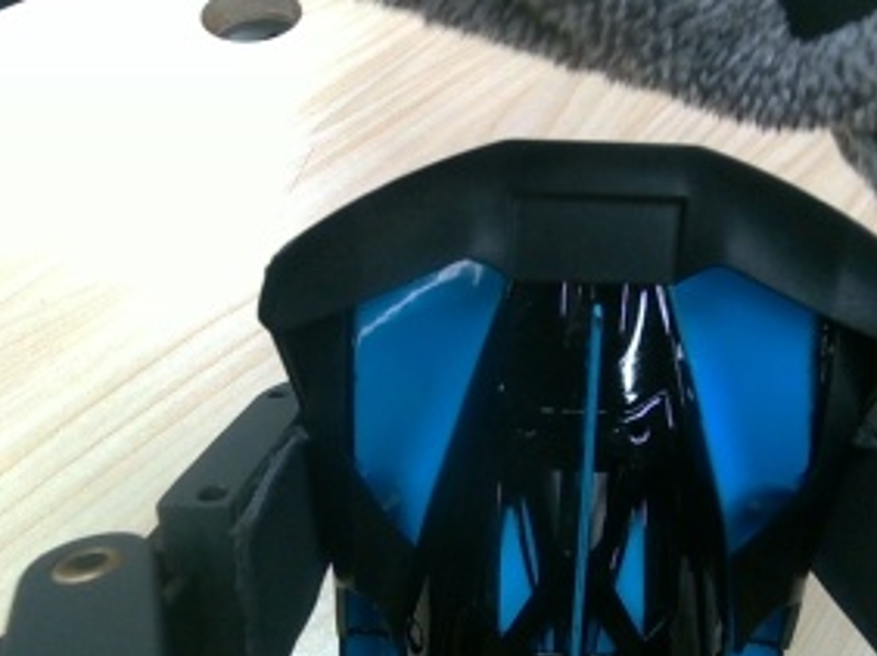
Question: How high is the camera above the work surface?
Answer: 201 mm

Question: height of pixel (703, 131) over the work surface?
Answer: 0 mm

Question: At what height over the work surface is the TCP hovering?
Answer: 102 mm

